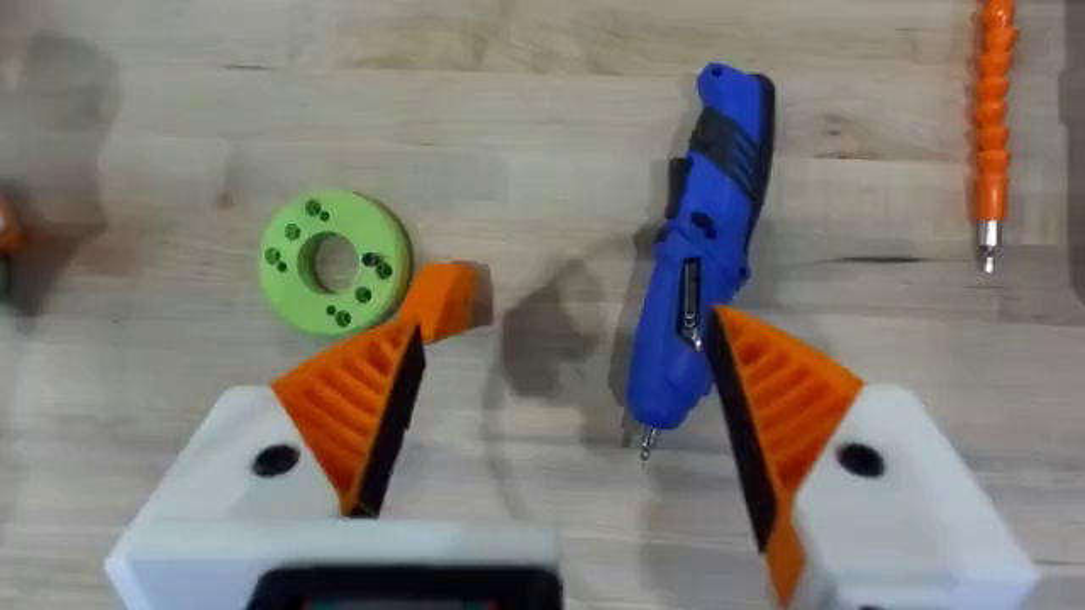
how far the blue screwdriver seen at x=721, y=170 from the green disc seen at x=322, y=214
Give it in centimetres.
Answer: 23.3 cm
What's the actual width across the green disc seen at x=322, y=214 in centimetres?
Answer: 9.0 cm
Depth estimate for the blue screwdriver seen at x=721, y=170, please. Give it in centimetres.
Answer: 33.4 cm
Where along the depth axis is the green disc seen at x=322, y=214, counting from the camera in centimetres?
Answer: 37.2 cm
